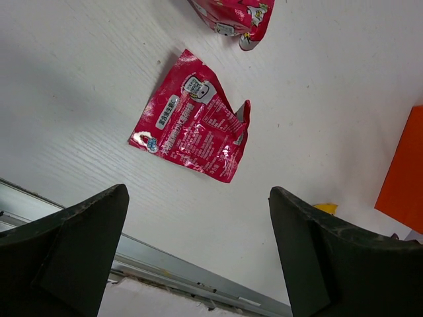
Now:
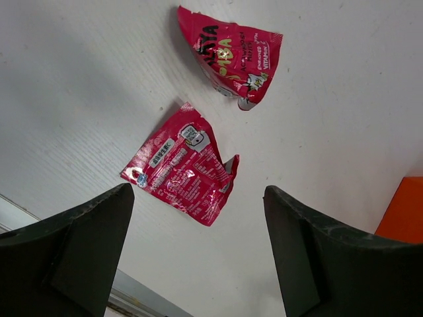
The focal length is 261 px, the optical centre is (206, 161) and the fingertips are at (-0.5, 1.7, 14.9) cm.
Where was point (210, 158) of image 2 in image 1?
[220, 108]
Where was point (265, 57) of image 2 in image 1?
out of view
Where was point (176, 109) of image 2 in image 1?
[175, 60]
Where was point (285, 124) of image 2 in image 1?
[289, 63]
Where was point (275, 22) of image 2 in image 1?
out of view
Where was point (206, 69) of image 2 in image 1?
[201, 4]
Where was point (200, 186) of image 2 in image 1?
[214, 141]
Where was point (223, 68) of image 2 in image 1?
[219, 3]
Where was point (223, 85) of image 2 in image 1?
[223, 20]
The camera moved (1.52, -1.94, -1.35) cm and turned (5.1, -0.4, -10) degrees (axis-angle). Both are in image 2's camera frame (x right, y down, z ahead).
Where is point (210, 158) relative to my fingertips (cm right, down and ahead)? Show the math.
Match in image 1: (220, 108)
Lens distortion: small
Without the rotation = (220, 108) rotated by (-5.1, 0.4, 10) degrees = (228, 135)
Parallax in y = 135 - 158 = -23 px
Pixels from centre = 135 - 161 = -26 px
Depth = (focal length * move down - pixels from centre * move ahead) / parallax = (261 * (-1.94) - (-26) * (-1.35)) / (-23) = (-506.34 - 35.1) / (-23) = -541.44 / (-23) = 23.5 cm
Right of the camera = (x - centre x) * depth / focal length = (210 - 206) * 23.5 / 261 = 0.4 cm
Down from the camera = (y - centre y) * depth / focal length = (158 - 161) * 23.5 / 261 = -0.3 cm
Offset = (right, down, depth) - fingertips = (0.4, -0.3, 23.5) - (-0.5, 1.7, 14.9) = (0.9, -2.0, 8.6) cm
Would the fingertips close on that exact spot? no
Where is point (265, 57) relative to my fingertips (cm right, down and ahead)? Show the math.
Match in image 1: out of view, so can't triangulate
Estimated depth ≈ 22.7 cm
Right of the camera = (x - centre x) * depth / focal length = (265 - 206) * 22.7 / 261 = 5.1 cm
Down from the camera = (y - centre y) * depth / focal length = (57 - 161) * 22.7 / 261 = -9.0 cm
Offset = (right, down, depth) - fingertips = (5.1, -9.0, 22.7) - (-0.5, 1.7, 14.9) = (5.6, -10.7, 7.8) cm
Would the fingertips close on that exact spot? no
